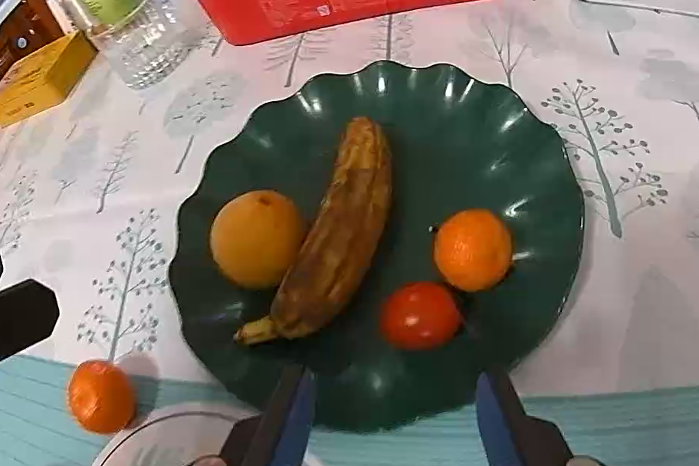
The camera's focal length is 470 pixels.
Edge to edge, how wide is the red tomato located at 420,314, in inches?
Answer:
1.5 in
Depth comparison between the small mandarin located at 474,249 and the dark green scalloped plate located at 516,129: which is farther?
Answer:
the dark green scalloped plate
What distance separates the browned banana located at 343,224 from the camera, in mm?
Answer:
235 mm
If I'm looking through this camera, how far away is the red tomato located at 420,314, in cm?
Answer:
21.7 cm
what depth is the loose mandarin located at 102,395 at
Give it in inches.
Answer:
8.9 in
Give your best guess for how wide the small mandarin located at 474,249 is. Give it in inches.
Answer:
1.6 in
